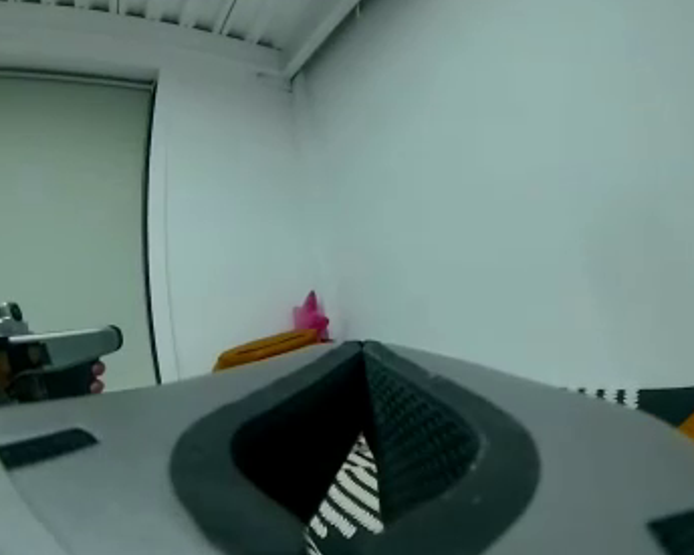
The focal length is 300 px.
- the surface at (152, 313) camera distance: 151.6 centimeters.
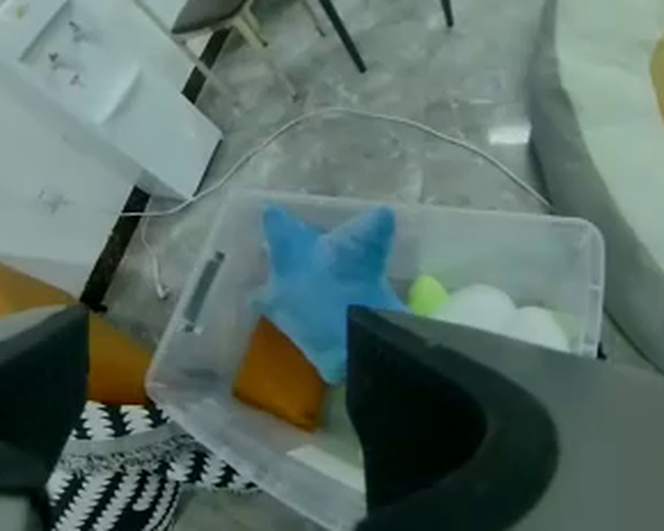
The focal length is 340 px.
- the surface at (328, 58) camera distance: 106.9 centimeters.
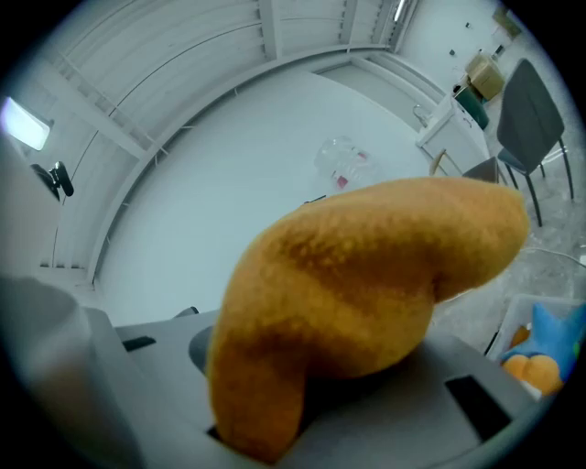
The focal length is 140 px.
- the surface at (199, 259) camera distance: 84.0 centimeters.
